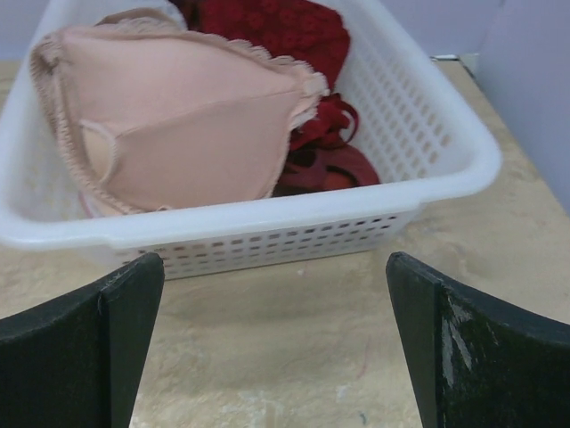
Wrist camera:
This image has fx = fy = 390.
tool tip to the pale pink bra at pixel 175,107 along axis (inches): 4
the basket at pixel 425,140 approach depth from the fingertips (inches): 5
left or right from the jaws to the pale pink bra at pixel 175,107: left
the basket at pixel 425,140 L/R of the fingertips: right
